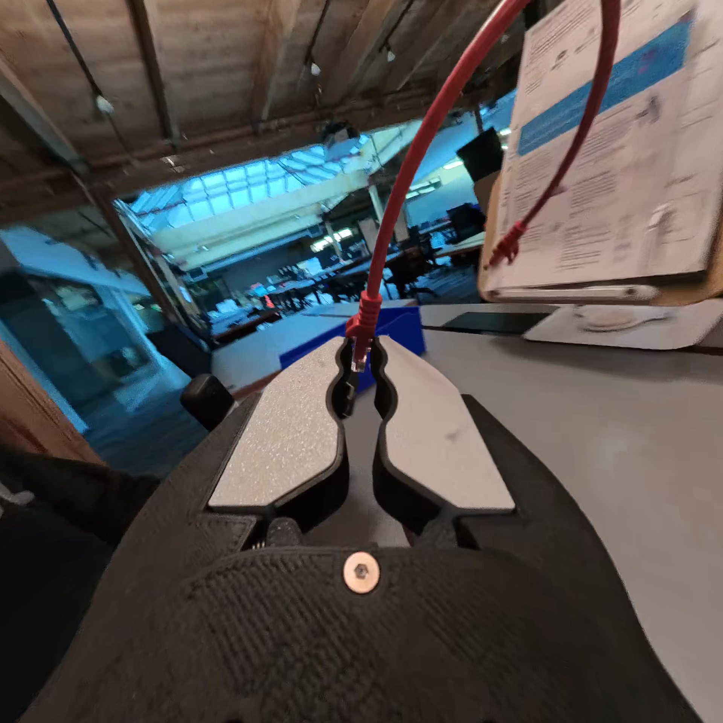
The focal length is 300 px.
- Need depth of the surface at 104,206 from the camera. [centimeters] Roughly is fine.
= 424
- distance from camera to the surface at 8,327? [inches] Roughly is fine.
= 162
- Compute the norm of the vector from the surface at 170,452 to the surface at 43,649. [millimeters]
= 3061
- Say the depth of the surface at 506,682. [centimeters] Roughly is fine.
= 4
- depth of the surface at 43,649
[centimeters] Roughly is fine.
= 23
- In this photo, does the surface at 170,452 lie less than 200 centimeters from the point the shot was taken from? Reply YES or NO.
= NO
